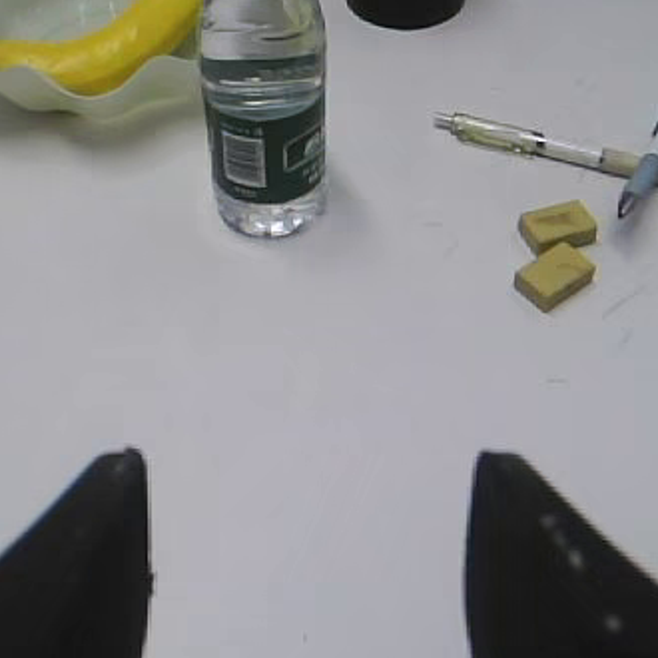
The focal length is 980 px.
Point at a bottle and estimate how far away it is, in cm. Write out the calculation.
Position in the image: (264, 40)
Edges: (200, 55), (323, 54)
Apparent size = √((323 − 200)² + (55 − 54)²) = 123 px
Real size ≈ 5.4 cm
Distance from the camera = focal length × real size ÷ apparent size = 980 × 5.4 ÷ 123 = 43.0 cm
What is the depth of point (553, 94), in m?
0.566
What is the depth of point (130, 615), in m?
0.108
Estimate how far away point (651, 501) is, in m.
0.388
